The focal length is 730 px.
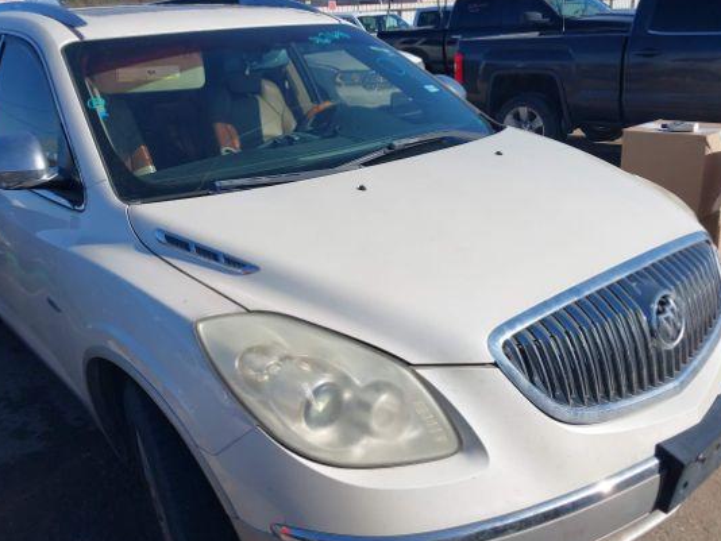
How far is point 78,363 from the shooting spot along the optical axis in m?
2.41

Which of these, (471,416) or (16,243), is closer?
(471,416)

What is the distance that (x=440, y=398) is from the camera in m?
1.64

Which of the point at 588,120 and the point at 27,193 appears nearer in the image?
the point at 27,193

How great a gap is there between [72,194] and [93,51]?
606mm

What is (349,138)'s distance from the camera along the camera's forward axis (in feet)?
9.40

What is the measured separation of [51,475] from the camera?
307 centimetres

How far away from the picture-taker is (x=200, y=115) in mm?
2747

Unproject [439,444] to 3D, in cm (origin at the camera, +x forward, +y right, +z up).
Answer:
(163, 18, -39)

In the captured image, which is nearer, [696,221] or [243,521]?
[243,521]

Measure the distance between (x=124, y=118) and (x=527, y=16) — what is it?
990 cm

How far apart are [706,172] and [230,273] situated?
135 inches

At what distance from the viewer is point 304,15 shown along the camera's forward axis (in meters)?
3.43

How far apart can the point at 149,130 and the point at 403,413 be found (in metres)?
1.50

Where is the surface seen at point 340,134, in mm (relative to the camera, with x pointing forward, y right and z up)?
(2908, -79, 546)

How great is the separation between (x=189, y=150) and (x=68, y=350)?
0.82 m

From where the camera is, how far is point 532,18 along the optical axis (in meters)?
11.0

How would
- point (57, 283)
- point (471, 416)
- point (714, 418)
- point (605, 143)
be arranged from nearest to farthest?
point (471, 416) → point (714, 418) → point (57, 283) → point (605, 143)

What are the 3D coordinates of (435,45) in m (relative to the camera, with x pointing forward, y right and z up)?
(13.00, 1.34, 4.03)

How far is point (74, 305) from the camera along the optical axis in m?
2.32

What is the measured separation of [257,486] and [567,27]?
10824mm

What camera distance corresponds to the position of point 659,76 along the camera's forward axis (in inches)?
269

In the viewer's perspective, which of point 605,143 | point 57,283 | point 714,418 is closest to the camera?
point 714,418
